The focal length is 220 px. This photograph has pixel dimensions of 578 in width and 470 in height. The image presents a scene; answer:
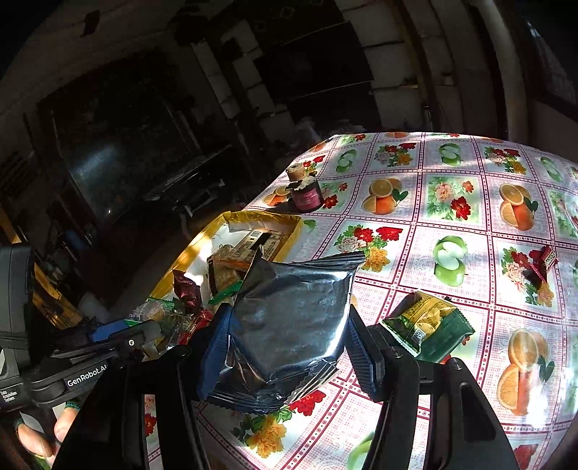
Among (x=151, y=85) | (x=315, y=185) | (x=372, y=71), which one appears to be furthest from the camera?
(x=151, y=85)

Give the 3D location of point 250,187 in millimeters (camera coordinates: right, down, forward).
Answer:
(-262, -470, 1610)

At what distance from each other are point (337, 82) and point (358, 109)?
14.42 inches

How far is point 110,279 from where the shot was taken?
2.124m

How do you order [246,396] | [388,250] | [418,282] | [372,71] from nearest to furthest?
1. [246,396]
2. [418,282]
3. [388,250]
4. [372,71]

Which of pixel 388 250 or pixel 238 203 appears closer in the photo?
pixel 388 250

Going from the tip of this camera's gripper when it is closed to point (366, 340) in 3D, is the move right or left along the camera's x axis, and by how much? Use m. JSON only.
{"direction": "right", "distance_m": 0.032}

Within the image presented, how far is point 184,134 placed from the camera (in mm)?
2868

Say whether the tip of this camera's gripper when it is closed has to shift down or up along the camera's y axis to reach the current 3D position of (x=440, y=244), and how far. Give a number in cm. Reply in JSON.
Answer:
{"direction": "up", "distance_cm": 4.3}

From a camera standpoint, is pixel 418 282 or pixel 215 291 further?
pixel 215 291

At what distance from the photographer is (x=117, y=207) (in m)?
2.233

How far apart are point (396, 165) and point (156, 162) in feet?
10.629

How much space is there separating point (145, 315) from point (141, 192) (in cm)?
307.6

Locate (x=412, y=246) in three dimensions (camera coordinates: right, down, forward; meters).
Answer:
(0.170, -0.005, 0.263)

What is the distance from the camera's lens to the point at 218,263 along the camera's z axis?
0.325 m

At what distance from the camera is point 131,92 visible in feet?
6.518

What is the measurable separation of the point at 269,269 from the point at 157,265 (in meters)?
2.653

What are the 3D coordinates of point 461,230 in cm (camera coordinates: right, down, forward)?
(24.9, -2.7, 24.0)

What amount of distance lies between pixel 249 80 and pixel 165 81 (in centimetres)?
148.8

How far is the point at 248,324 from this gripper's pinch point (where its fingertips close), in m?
0.034

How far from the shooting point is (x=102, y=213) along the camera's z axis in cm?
205.5

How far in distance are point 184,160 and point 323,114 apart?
2142 mm

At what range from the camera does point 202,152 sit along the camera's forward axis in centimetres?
315.1

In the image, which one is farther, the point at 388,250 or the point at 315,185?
the point at 315,185

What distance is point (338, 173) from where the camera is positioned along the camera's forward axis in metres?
0.476

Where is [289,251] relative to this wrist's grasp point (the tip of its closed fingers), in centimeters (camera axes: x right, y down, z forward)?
(0.4, -3.4, 18.9)

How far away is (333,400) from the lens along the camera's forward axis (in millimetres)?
166
